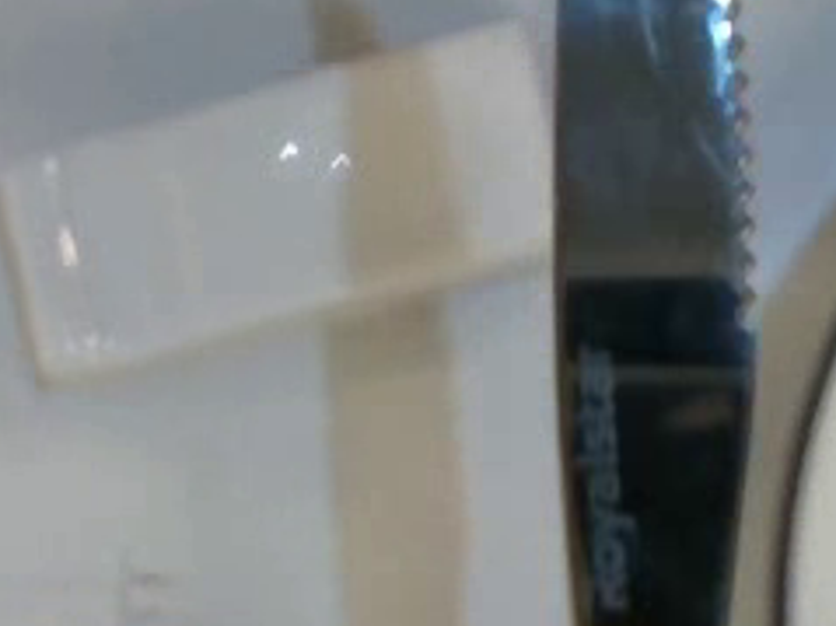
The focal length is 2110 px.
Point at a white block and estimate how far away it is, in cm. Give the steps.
Pixel: (334, 190)
Opposite edges: (255, 96), (310, 317)
Size in pixels = sqrt((310 - 255)**2 + (317 - 96)**2) = 228 px
Actual size ~ 3.0 cm
Depth = focal length * actual size / size in pixels = 2110 * 3.0 / 228 = 27.8 cm
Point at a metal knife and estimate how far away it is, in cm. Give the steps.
Pixel: (652, 155)
Opposite edges: (557, 288), (746, 288)
Size in pixels = 746 - 557 = 189 px
Actual size ~ 1.4 cm
Depth = focal length * actual size / size in pixels = 2110 * 1.4 / 189 = 15.6 cm
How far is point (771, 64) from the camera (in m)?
0.285
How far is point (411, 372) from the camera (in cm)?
29.2
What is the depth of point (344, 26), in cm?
29.4
